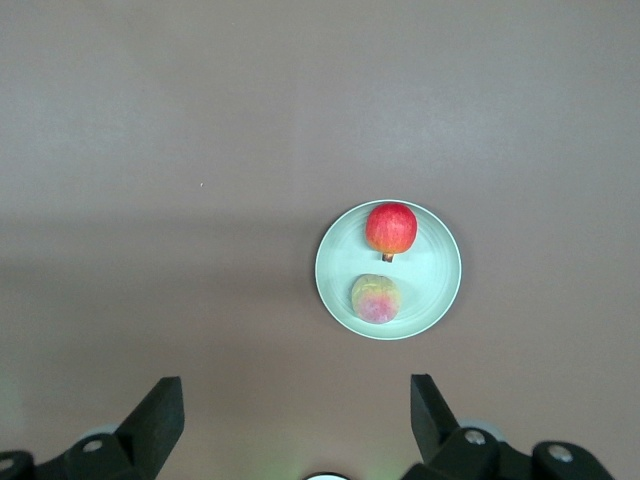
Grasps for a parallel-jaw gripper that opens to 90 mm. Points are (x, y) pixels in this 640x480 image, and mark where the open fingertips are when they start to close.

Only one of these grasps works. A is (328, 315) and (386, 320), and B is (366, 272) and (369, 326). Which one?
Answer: B

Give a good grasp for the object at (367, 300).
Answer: [[347, 301], [406, 297]]

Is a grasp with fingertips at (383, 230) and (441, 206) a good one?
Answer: No

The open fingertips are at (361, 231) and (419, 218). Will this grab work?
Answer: Yes

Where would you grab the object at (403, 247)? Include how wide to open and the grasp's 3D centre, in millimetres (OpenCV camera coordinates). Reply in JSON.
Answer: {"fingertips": [[362, 240], [419, 216]], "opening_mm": 90, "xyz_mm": [101, -19, 573]}

